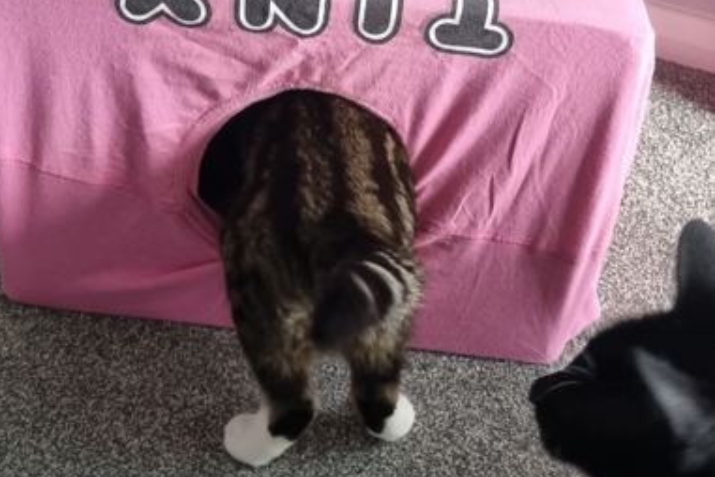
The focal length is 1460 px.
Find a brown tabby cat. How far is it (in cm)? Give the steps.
Pixel: (316, 260)
Endpoints: (304, 94), (304, 429)
Span in the image = 429 - 94 = 335 px
True span ≈ 22.2 cm
Depth = focal length · true span / span in the image = 1460 · 22.2 / 335 = 96.8 cm
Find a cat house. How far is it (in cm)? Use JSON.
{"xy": [316, 2], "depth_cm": 97.8}
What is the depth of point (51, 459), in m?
1.039
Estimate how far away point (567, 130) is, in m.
1.004
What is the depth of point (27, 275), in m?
1.122
